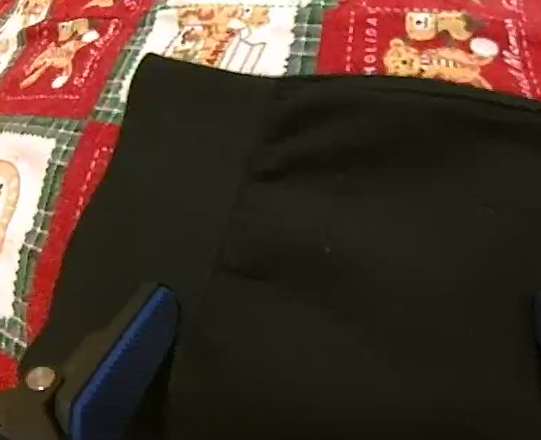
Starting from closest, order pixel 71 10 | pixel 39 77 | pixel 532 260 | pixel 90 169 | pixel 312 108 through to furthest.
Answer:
pixel 532 260, pixel 312 108, pixel 90 169, pixel 39 77, pixel 71 10

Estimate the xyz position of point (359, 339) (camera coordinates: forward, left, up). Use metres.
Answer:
(0.104, -0.021, -0.030)

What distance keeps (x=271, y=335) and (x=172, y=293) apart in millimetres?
29

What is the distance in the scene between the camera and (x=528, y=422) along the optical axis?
8.4 centimetres

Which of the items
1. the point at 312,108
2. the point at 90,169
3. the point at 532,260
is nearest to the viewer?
the point at 532,260

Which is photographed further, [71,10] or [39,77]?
[71,10]

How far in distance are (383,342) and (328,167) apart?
5.2cm

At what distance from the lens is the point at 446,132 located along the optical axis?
118 mm

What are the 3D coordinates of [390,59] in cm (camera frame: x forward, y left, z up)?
(14.5, -4.3, 5.9)

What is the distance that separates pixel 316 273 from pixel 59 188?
0.11 meters

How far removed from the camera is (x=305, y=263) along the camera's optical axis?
11.4cm

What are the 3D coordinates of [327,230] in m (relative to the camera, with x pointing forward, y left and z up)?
(0.116, -0.015, -0.003)

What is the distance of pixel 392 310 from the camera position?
105 millimetres

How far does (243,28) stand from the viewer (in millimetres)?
169

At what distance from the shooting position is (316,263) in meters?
0.11

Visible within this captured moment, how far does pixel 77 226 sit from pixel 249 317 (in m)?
0.07

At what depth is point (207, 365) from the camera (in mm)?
110

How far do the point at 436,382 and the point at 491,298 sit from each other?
27 millimetres

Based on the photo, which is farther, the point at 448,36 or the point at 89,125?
the point at 89,125

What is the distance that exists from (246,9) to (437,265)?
0.14 metres

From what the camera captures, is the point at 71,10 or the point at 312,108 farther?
the point at 71,10

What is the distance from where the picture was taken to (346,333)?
4.14 inches

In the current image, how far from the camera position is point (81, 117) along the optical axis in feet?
0.56
